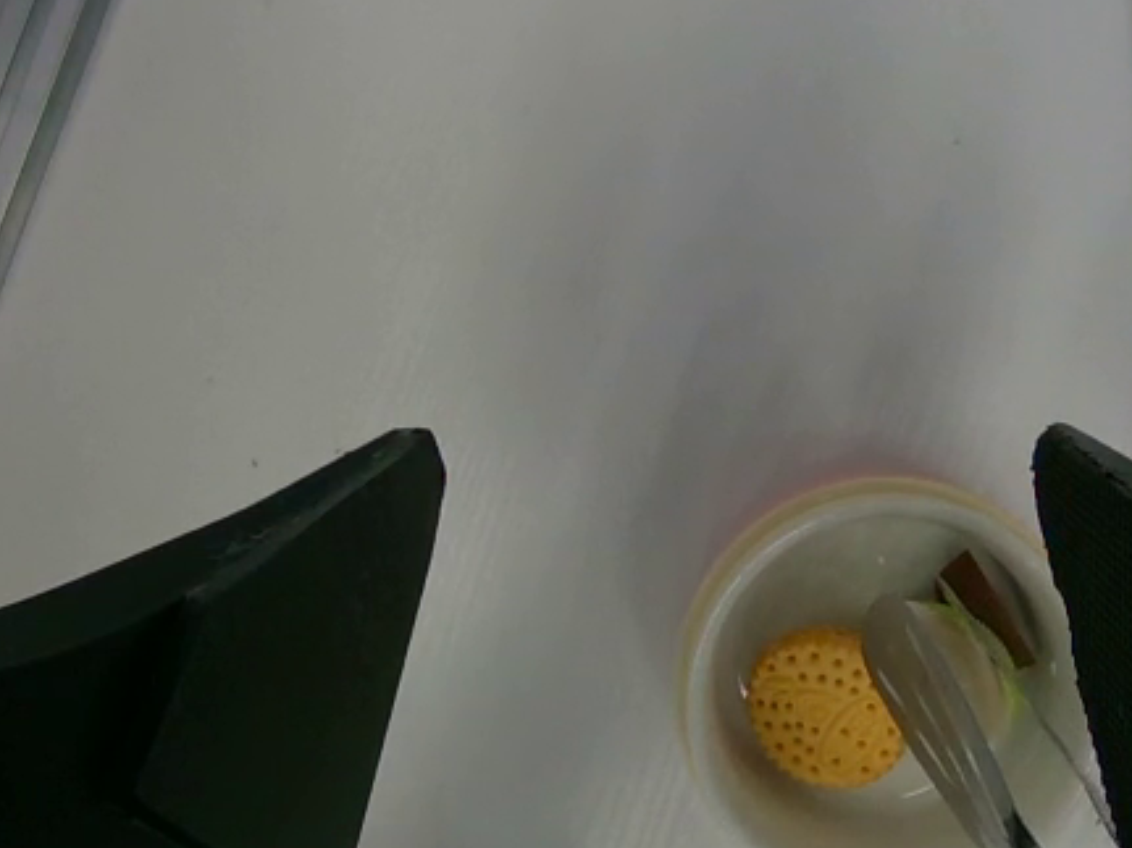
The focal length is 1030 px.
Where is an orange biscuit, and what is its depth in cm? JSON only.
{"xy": [823, 725], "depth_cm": 28.8}
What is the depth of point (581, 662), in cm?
32.1
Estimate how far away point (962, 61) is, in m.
0.33
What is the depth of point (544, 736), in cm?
32.0
